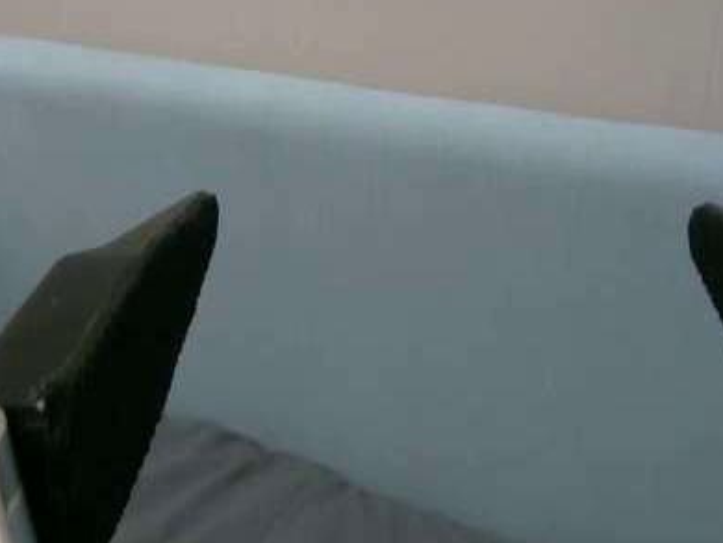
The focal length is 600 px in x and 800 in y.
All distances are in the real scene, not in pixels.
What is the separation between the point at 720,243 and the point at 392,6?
0.396 meters

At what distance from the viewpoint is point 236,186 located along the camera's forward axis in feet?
1.358

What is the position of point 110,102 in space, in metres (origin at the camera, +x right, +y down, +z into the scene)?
(-0.180, -0.092, 0.441)

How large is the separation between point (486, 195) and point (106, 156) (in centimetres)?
27.6

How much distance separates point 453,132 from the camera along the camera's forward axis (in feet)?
1.178

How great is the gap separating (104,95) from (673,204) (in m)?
0.383

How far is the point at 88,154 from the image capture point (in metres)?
0.453

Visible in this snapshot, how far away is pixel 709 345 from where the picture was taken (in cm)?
35.6

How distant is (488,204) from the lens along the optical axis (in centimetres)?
36.1

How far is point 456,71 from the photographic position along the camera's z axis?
1.506 feet

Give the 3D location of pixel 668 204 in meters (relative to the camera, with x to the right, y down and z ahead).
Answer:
(0.165, -0.027, 0.312)

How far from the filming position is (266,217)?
414 millimetres

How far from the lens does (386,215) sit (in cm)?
39.3

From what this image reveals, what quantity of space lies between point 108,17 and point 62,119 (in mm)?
149

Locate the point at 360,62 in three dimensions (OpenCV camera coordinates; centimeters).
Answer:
(0.0, -12.9, 48.8)

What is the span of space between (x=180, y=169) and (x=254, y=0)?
0.506 ft

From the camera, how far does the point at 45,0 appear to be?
0.598 meters

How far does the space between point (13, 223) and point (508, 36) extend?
0.403m
